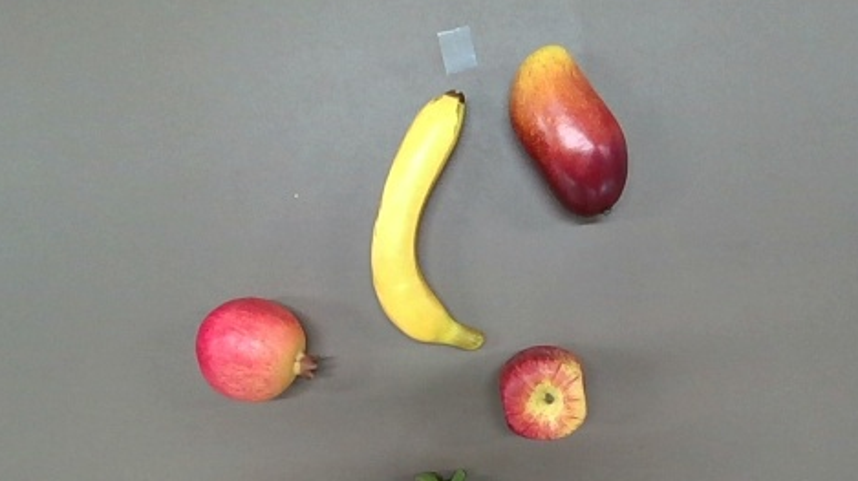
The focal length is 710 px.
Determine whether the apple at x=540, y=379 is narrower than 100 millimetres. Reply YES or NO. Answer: YES
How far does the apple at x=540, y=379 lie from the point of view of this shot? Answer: 507 millimetres
